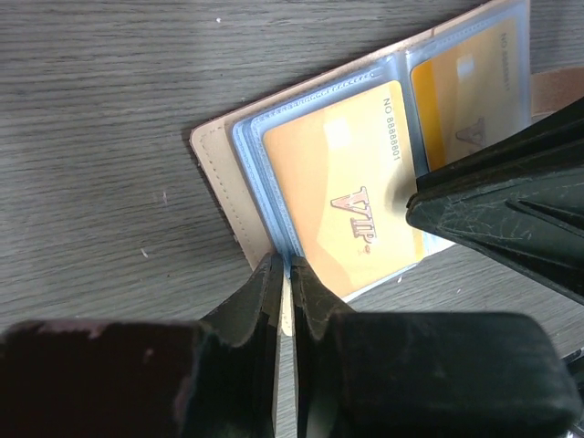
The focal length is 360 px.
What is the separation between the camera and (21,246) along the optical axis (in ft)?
0.377

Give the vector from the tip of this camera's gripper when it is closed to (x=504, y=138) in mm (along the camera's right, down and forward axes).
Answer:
(106, -58, 23)

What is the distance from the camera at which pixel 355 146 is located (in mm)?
138

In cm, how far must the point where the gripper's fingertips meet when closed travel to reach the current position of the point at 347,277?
3.0

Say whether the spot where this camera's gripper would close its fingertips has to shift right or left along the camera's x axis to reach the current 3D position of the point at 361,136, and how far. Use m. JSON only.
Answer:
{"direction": "right", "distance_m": 0.030}

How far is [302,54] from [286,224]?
0.064 metres

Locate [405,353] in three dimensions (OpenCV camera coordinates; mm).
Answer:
(10, 12, 32)

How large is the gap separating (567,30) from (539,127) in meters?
0.098

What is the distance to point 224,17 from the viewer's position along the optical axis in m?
0.118

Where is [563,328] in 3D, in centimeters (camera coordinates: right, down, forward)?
(21.3, 8.4, 27.9)

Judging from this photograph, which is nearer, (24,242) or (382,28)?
(24,242)

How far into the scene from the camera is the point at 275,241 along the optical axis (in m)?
0.145

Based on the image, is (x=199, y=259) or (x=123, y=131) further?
(x=199, y=259)

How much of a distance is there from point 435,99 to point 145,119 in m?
0.115

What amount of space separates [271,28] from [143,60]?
0.147 ft

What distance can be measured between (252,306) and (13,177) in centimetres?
8.5

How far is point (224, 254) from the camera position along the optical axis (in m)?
0.144

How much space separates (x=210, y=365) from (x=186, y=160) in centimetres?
10.1

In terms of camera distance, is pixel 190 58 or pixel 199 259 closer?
pixel 190 58

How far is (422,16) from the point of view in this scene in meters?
0.147

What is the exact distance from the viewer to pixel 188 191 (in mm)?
131

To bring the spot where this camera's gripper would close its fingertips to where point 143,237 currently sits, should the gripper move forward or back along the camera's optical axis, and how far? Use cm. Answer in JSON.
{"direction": "back", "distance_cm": 2.0}

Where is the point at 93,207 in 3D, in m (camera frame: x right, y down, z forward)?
(-0.067, -0.005, 0.120)

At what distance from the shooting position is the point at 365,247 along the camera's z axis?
0.156 m

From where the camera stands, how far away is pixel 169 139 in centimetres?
12.3
